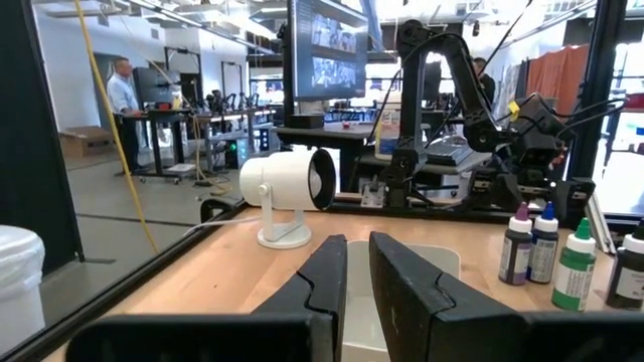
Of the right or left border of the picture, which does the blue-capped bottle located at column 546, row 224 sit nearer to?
right
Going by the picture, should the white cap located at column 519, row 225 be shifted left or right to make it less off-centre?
left
